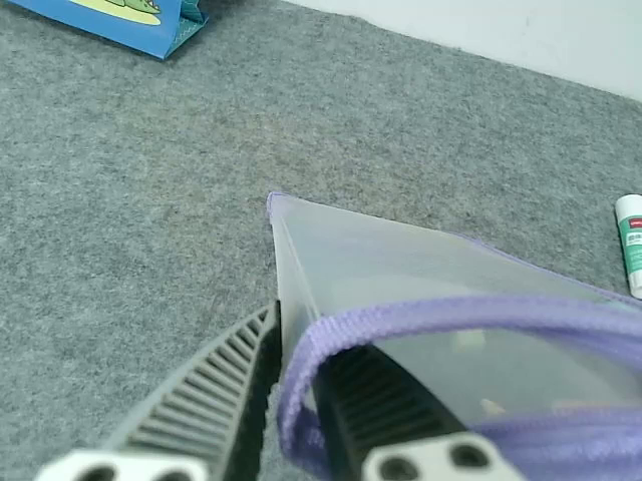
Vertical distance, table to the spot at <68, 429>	0.00 meters.
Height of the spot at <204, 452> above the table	0.17 meters.
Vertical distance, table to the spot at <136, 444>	0.17 meters.
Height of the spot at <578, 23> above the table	0.05 meters.
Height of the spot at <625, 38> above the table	0.05 meters.
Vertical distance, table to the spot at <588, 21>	0.06 meters.
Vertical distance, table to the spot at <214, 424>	0.17 meters.
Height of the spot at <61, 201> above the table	0.00 meters.
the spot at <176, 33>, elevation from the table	0.02 meters.
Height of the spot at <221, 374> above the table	0.16 meters.
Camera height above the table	0.25 meters.
